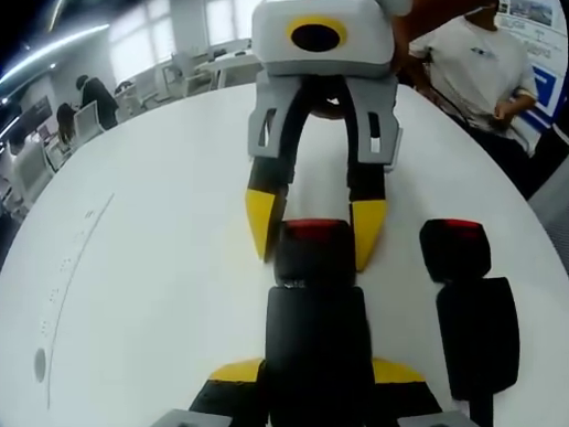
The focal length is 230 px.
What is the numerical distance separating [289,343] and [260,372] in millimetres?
19

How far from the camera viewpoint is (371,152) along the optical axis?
0.435 ft

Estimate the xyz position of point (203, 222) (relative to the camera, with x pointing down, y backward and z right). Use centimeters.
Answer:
(0.6, -20.4, -7.3)

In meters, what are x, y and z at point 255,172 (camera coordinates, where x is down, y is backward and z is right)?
(-0.027, -0.154, -0.020)

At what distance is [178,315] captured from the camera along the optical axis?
0.464ft

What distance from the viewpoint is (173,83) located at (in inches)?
133.69

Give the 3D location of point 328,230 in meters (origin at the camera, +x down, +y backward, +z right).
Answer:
(0.010, -0.147, 0.028)

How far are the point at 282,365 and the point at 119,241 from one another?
0.705 ft

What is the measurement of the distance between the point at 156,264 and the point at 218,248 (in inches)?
2.36

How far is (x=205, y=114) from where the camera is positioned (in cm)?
43.5

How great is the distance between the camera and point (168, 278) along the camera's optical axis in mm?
164

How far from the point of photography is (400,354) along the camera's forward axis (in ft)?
0.350

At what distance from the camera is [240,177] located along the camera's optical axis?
246mm

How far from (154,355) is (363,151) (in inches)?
7.49

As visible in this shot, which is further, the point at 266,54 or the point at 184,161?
the point at 184,161

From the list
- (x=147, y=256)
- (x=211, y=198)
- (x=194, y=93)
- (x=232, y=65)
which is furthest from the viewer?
(x=194, y=93)

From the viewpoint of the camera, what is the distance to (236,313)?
0.457ft

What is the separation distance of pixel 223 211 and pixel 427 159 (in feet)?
0.808

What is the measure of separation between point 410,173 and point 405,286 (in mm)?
143

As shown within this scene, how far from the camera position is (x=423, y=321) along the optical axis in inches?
4.67

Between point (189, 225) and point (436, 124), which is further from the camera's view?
point (436, 124)

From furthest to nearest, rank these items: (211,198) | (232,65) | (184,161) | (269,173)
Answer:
(232,65) > (184,161) > (211,198) > (269,173)

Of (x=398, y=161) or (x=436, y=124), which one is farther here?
(x=436, y=124)
